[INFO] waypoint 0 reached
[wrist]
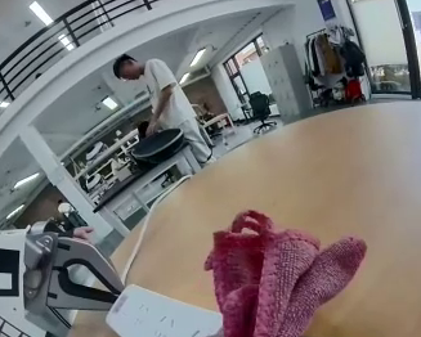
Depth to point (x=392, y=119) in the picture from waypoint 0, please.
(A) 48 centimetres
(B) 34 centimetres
(B) 34 centimetres
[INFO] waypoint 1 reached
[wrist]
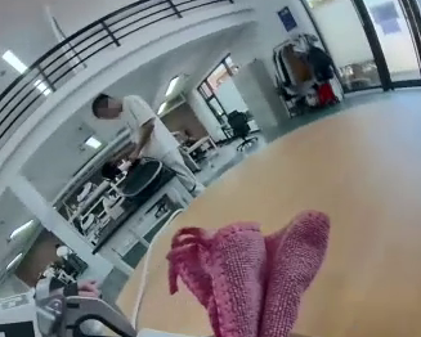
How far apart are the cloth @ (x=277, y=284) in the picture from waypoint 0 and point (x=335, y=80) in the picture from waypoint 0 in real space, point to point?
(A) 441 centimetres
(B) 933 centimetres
(A) 441 centimetres
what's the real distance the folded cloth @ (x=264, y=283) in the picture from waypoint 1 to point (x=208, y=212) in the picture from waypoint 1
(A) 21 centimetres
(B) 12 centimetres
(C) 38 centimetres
(C) 38 centimetres
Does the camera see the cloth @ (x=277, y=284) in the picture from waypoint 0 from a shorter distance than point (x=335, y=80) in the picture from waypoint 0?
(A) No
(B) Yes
(B) Yes
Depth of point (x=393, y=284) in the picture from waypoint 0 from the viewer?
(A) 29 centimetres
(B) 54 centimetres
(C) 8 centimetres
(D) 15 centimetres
(C) 8 centimetres
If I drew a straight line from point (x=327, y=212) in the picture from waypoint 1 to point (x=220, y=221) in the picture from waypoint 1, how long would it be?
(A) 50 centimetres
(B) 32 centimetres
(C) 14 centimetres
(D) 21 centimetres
(D) 21 centimetres
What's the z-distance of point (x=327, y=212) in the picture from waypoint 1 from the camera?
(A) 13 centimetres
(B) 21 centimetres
(B) 21 centimetres
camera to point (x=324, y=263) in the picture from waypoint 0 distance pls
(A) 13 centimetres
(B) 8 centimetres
(B) 8 centimetres
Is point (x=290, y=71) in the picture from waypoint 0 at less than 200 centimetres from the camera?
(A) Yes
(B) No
(B) No
